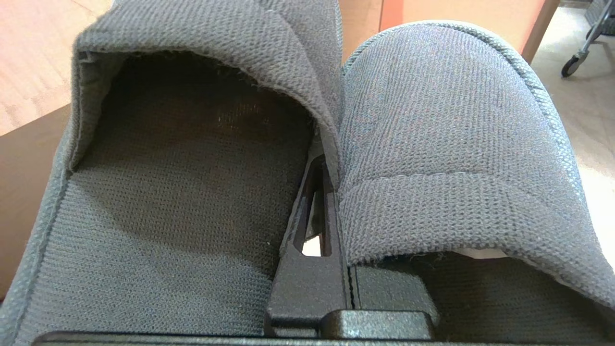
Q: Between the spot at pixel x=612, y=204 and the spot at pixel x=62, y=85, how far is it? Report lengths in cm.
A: 148.7 cm
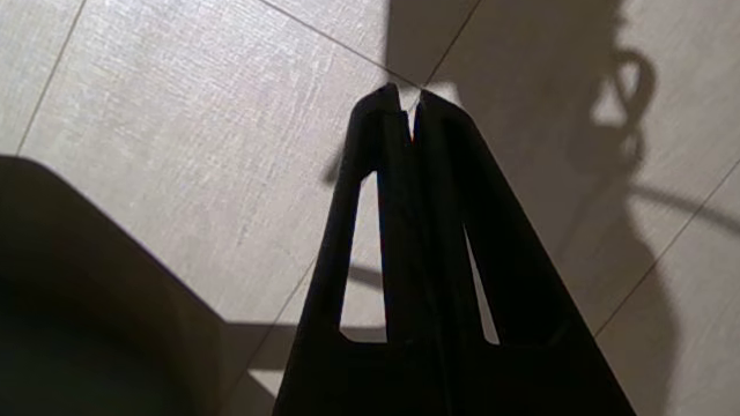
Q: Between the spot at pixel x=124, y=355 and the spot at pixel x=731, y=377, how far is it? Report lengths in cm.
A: 43.0 cm
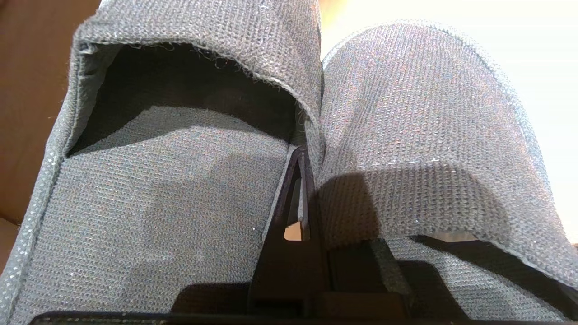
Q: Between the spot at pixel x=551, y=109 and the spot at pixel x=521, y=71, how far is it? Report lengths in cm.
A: 9.6 cm
